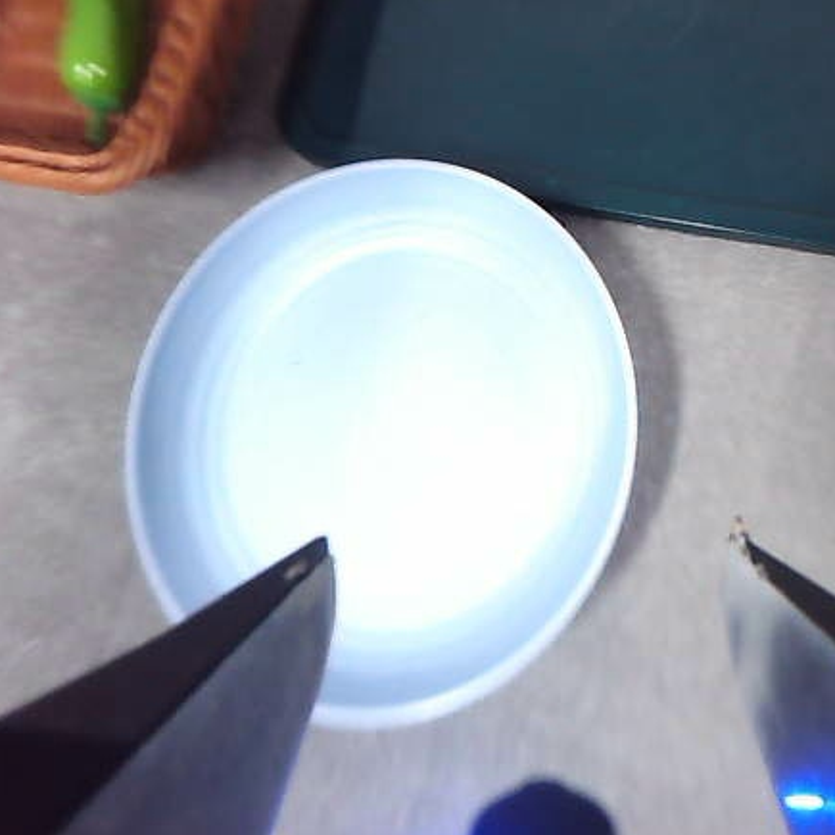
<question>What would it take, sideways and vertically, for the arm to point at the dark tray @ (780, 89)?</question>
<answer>8.5 centimetres right / 6.1 centimetres up.</answer>
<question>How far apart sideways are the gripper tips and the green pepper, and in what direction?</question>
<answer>16.9 centimetres left.</answer>
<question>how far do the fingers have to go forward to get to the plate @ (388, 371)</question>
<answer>Roughly 20.4 centimetres.</answer>
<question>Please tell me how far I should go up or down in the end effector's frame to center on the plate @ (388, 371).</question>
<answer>3.9 centimetres down.</answer>
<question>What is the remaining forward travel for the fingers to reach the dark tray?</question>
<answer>Roughly 21.1 centimetres.</answer>
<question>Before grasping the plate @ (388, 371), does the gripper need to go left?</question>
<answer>Yep.</answer>
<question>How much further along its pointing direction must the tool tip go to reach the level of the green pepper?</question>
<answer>Roughly 26.9 centimetres.</answer>
